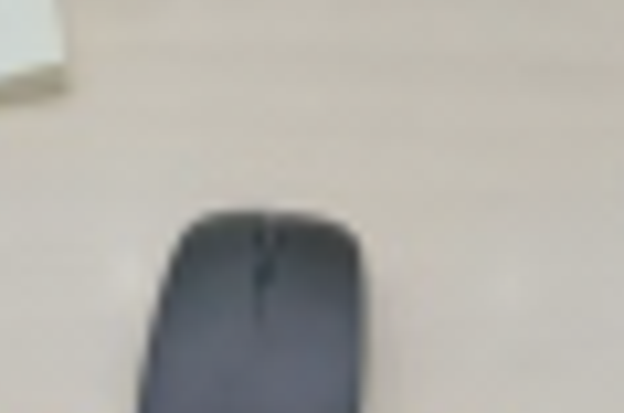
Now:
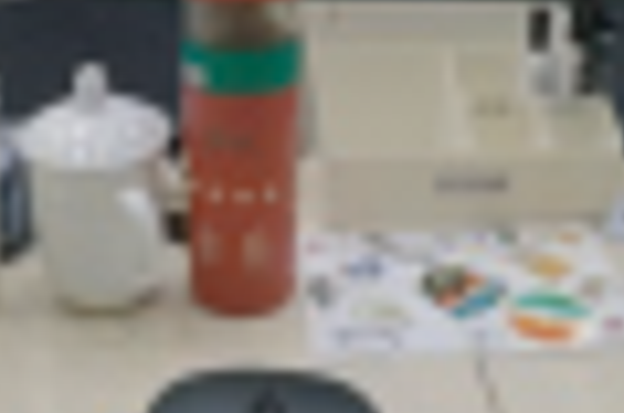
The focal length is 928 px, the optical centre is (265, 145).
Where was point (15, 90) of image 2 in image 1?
out of view
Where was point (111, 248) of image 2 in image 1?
out of view
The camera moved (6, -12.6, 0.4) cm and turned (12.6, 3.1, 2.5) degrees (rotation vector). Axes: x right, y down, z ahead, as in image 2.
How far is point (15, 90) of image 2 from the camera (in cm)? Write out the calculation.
Same point in image 1: out of view, so can't triangulate
Depth by eye ≈ 198.5 cm
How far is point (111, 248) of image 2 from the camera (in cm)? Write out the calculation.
Same point in image 1: out of view, so can't triangulate
Depth by eye ≈ 52.0 cm
